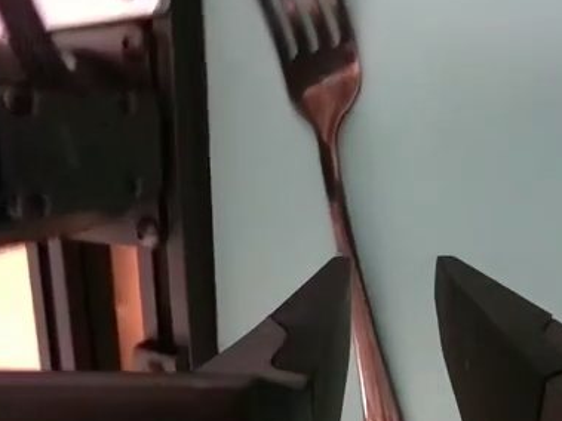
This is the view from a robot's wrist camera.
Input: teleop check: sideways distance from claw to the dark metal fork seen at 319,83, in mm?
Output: left: 19 mm
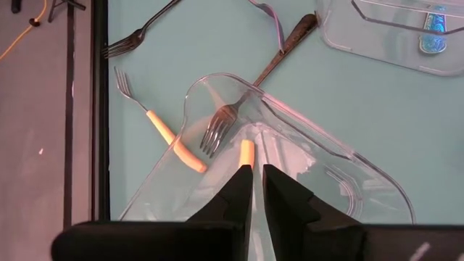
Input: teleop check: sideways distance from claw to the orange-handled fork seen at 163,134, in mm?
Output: left: 99 mm
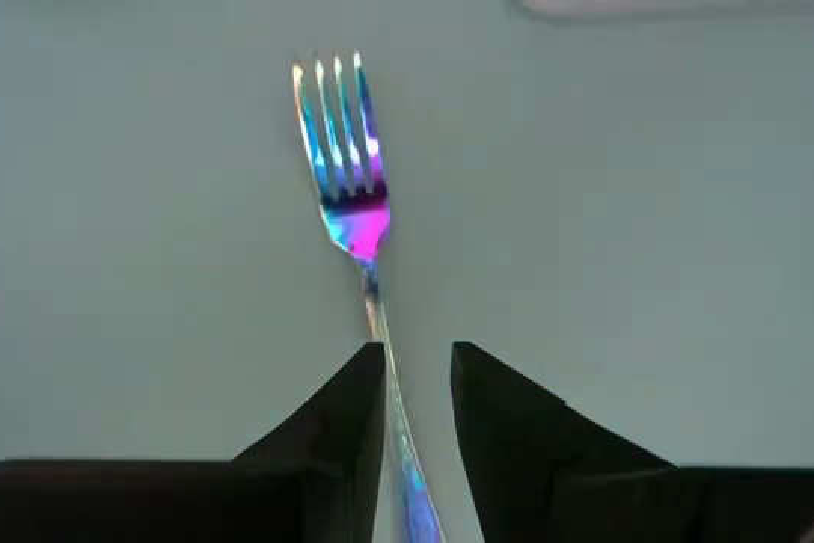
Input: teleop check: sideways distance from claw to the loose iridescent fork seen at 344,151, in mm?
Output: left: 19 mm
